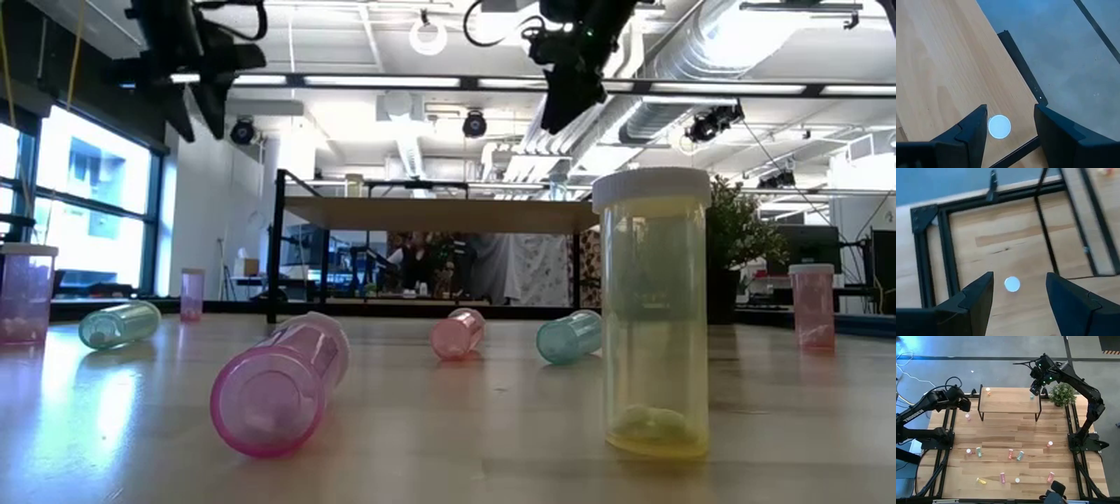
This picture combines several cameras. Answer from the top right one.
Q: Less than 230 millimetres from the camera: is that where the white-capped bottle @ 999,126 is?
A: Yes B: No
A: A
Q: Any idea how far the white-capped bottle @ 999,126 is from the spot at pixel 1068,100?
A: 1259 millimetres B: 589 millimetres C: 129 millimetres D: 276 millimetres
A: A
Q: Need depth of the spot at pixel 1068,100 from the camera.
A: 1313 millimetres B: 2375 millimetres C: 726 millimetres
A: A
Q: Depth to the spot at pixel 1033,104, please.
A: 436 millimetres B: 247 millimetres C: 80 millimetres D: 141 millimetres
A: B
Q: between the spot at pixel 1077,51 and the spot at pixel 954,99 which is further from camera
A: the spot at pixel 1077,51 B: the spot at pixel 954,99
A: A
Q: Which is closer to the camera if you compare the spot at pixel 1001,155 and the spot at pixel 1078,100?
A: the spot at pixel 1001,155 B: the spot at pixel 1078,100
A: A
